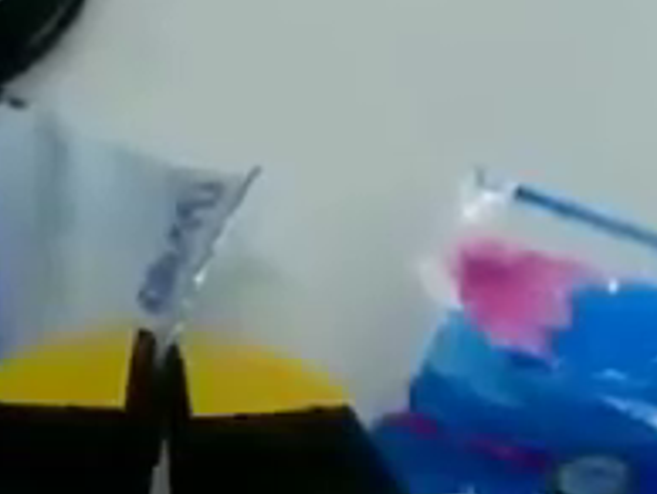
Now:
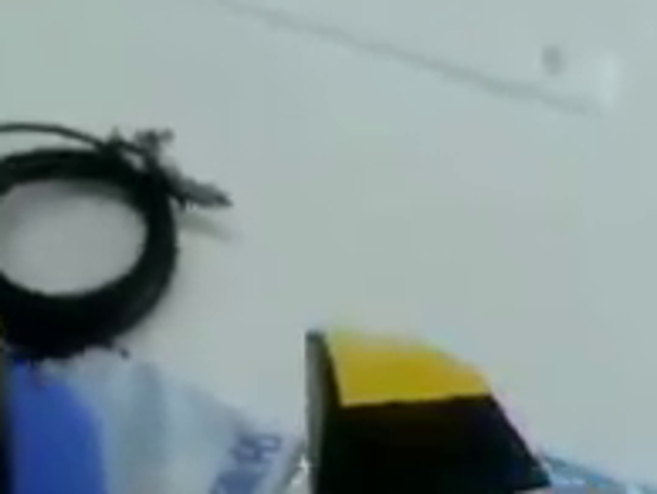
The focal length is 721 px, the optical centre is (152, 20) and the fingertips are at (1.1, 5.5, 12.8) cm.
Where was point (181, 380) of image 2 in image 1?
[97, 137]
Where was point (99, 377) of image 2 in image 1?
out of view
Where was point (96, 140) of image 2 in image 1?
out of view
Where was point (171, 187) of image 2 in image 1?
out of view
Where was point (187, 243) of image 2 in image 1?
out of view
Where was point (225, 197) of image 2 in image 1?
out of view
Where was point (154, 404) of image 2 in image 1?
[59, 172]
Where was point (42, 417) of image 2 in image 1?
out of view
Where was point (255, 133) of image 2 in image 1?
out of view
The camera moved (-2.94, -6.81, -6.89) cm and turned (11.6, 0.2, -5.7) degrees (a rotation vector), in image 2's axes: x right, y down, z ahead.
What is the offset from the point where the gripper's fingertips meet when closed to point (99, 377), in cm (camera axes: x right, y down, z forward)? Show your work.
Same point in image 1: out of view, so can't triangulate
Depth by eye ~ 23.3 cm
Right of the camera ~ -1.9 cm
Down from the camera ~ 12.7 cm
Offset = (right, down, depth) - fingertips = (-1.9, 12.7, 23.3) - (1.1, 5.5, 12.8) = (-3.0, 7.2, 10.5) cm
Between the fingers? no
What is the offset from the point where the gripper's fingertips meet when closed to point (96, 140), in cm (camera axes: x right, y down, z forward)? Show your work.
Same point in image 1: out of view, so can't triangulate
Depth by eye ~ 32.6 cm
Right of the camera = (x - centre x) * depth / focal length = (96 - 152) * 32.6 / 721 = -2.5 cm
Down from the camera = (y - centre y) * depth / focal length = (140 - 20) * 32.6 / 721 = 5.4 cm
Offset = (right, down, depth) - fingertips = (-2.5, 5.4, 32.6) - (1.1, 5.5, 12.8) = (-3.6, -0.1, 19.8) cm
Between the fingers? no
